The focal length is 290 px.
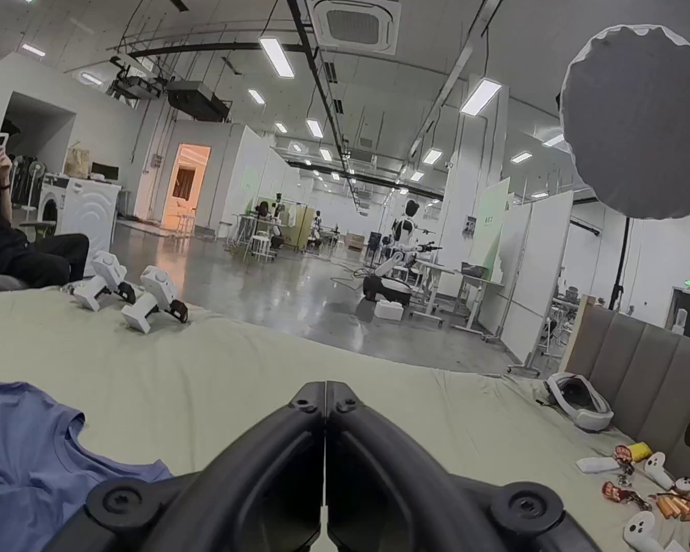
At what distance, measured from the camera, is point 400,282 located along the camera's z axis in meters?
4.31

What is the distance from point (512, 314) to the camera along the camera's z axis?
312.1 centimetres

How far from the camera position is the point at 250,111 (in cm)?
687.8

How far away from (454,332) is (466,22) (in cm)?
516.6

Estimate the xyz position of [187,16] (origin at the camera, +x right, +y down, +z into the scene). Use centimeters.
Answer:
(-292.7, -490.4, 349.8)

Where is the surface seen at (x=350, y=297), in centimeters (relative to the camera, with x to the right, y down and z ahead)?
(7.6, 31.4, 422.6)

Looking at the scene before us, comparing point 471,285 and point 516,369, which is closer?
point 516,369

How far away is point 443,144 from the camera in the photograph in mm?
6600

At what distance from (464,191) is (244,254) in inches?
184.71

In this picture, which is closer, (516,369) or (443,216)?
(516,369)

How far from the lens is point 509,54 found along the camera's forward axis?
12.516 ft

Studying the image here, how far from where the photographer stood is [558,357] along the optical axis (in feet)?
10.54

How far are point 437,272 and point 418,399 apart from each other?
3817 mm

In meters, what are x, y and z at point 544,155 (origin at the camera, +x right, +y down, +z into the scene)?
(5.134, -2.953, 5.924)

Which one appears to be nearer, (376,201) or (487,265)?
(487,265)

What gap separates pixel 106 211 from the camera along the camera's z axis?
75.96 inches

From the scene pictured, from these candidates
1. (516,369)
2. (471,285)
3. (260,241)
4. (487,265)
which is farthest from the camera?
(260,241)

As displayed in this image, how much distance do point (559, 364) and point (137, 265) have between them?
17.884 feet

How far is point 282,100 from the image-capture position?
260.74 inches

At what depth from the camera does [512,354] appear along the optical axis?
2.86 meters

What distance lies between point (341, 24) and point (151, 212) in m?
6.48

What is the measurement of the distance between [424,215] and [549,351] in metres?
4.67

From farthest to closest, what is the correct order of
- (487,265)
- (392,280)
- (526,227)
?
(392,280), (487,265), (526,227)
